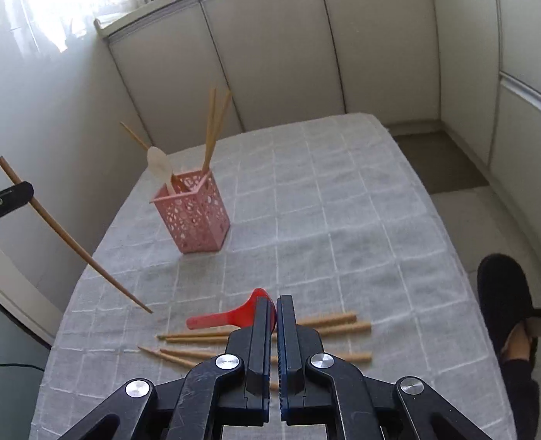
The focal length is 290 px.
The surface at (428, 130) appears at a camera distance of 101 cm.
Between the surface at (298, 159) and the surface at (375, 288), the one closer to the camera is the surface at (375, 288).
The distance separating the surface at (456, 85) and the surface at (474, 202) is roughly 40 cm.
